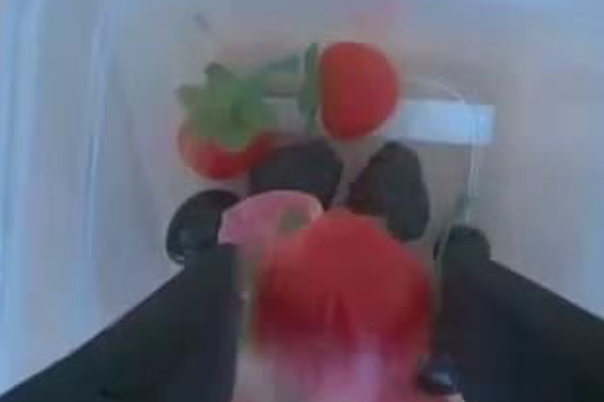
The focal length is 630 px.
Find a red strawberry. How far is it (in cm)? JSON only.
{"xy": [360, 84], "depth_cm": 16.2}
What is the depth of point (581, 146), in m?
0.18
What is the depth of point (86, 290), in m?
0.20
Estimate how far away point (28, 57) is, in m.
0.20
